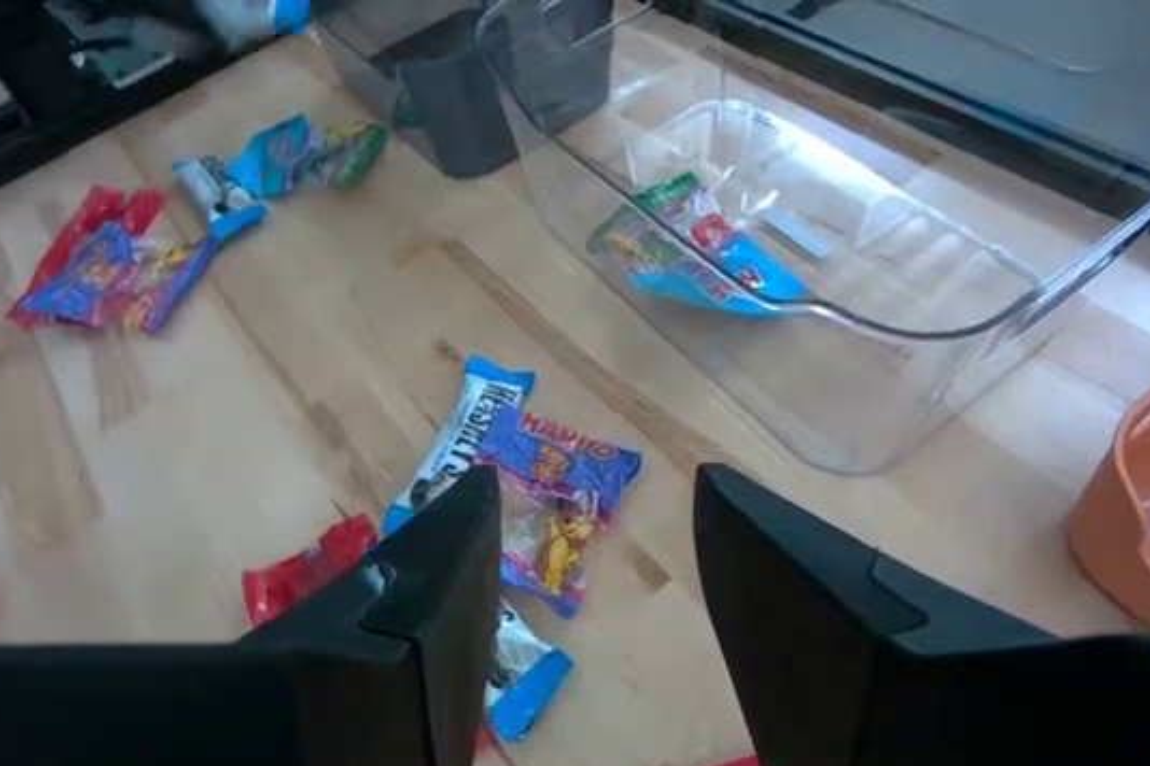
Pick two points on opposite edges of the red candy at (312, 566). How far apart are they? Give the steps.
True span: about 5.7 cm
Opposite edges: (245, 602), (373, 534)
Apparent span = sqrt((373 - 245)^2 + (602 - 534)^2) = 145 px
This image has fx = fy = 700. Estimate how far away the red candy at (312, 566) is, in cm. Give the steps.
Depth = focal length * true span / apparent span = 700 * 5.7 / 145 = 27.5 cm
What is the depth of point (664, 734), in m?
0.236
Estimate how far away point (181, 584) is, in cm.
29.7
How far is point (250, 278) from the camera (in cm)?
39.9
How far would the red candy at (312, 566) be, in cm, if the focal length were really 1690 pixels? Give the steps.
Depth = focal length * true span / apparent span = 1690 * 5.7 / 145 = 66.4 cm
